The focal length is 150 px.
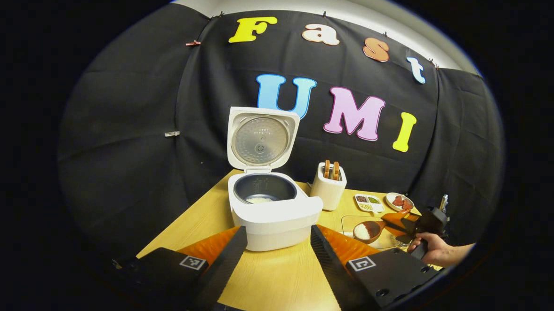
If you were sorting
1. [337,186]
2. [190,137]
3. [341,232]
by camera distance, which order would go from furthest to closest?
[190,137] > [337,186] > [341,232]

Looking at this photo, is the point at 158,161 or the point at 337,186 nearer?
the point at 337,186

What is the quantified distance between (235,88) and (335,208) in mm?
860

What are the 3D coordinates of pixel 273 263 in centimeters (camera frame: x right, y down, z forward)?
(-0.9, 32.6, 30.4)

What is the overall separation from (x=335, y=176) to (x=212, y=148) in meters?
0.715

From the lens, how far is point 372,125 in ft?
2.435

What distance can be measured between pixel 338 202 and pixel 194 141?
0.890 meters

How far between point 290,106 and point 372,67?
24.25 inches

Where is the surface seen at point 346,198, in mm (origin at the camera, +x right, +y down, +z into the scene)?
(356, 250, 681)

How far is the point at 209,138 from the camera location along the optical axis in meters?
0.846

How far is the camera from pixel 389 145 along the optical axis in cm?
76.0

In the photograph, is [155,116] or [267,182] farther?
[155,116]

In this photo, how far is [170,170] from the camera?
2.625ft

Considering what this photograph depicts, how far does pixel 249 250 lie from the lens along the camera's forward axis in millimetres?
341

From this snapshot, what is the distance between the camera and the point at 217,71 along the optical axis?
71.1 cm

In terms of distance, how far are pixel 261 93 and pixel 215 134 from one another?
37.9cm

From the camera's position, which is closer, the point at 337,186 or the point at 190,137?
the point at 337,186

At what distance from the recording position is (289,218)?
29.4 cm

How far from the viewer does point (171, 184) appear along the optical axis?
2.652 feet

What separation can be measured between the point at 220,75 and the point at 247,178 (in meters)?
0.697

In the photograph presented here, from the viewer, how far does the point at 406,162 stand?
777 millimetres

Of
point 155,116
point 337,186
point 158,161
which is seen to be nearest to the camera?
point 337,186

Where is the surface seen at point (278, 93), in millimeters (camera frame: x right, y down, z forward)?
(10, -381, 755)
